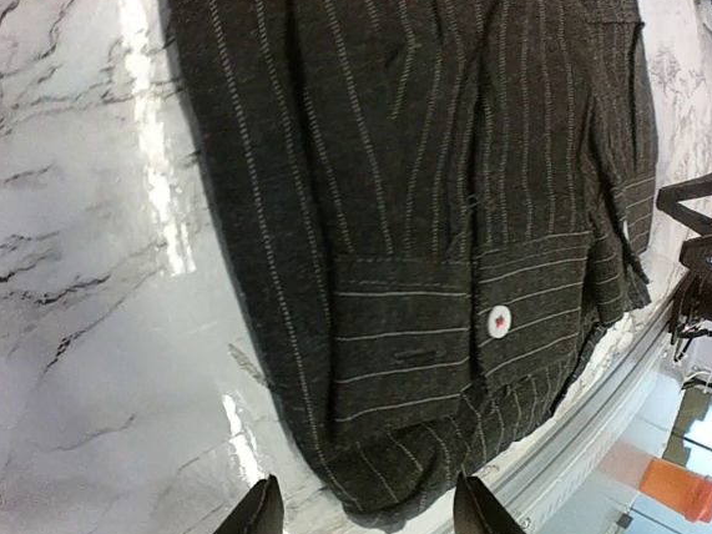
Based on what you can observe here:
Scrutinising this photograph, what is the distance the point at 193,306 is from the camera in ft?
0.301

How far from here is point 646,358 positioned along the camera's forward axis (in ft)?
1.077

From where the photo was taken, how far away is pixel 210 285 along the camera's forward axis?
93mm

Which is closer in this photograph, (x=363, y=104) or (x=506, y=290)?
(x=363, y=104)

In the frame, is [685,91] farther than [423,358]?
Yes

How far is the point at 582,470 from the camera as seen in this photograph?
0.294m

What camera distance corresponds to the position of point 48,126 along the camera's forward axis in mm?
66

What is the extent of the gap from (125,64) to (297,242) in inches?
2.16

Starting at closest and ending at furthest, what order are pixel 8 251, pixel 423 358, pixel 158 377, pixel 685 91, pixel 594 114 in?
pixel 8 251 → pixel 158 377 → pixel 423 358 → pixel 594 114 → pixel 685 91

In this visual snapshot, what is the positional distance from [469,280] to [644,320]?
0.871ft

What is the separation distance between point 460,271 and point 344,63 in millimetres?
66

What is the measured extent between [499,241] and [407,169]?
0.045 metres

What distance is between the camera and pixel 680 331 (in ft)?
1.261

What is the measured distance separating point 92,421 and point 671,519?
134.50 inches

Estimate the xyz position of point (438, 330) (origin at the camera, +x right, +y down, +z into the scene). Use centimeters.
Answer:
(2.4, 1.8, 11.9)

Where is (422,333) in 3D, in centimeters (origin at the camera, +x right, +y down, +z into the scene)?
(1.9, 1.9, 11.6)

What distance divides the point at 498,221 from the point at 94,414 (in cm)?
12.6

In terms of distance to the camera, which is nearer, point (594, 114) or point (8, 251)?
point (8, 251)

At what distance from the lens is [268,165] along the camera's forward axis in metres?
0.085

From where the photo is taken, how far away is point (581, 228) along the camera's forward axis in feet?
0.477

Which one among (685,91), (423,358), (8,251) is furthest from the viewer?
(685,91)

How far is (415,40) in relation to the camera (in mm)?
95

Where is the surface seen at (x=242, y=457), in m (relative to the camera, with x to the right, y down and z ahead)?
(-0.032, 0.053, 0.107)
